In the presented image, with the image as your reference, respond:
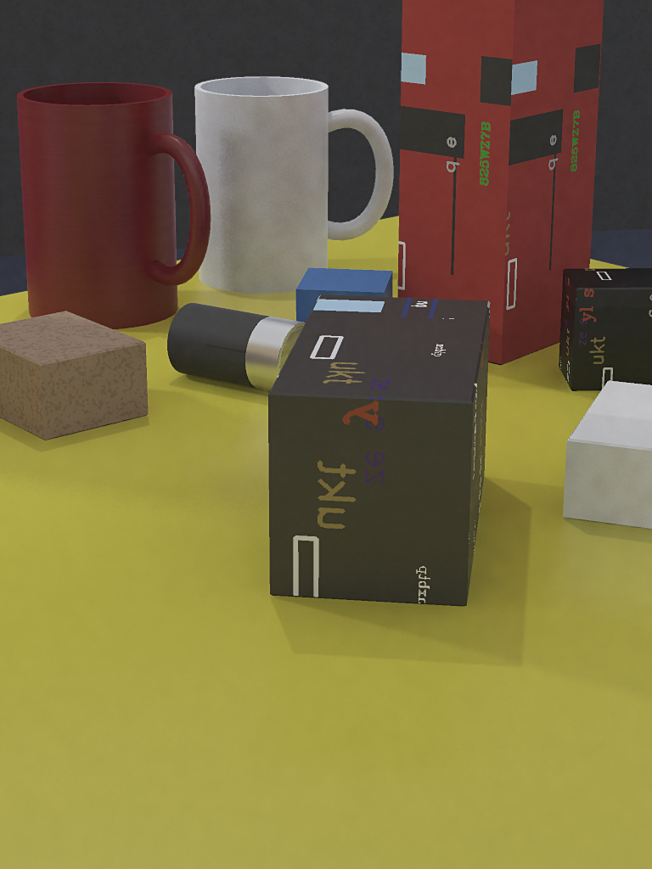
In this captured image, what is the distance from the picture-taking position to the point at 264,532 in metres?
0.646

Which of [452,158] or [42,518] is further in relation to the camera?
[452,158]

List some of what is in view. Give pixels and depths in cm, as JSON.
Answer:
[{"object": "mug", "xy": [275, 179], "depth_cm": 94.1}]

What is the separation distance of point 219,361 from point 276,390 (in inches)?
8.91

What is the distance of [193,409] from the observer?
0.777 m

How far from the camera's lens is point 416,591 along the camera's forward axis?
1.925 ft

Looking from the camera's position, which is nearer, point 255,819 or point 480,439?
point 255,819

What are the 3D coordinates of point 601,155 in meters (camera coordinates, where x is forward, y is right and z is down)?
(3.733, 0.577, -0.584)

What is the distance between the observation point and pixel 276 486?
0.581 meters

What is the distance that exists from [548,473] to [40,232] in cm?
31.7

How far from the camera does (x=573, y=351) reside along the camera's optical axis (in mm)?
795

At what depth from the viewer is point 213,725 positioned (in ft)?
1.678

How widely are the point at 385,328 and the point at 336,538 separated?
93 millimetres

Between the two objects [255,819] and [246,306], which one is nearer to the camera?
[255,819]

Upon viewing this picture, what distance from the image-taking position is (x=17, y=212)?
11.630ft

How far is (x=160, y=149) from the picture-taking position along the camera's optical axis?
0.868 meters

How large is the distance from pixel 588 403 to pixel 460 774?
328 mm

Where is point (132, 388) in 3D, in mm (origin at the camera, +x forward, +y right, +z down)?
(759, -82, -20)
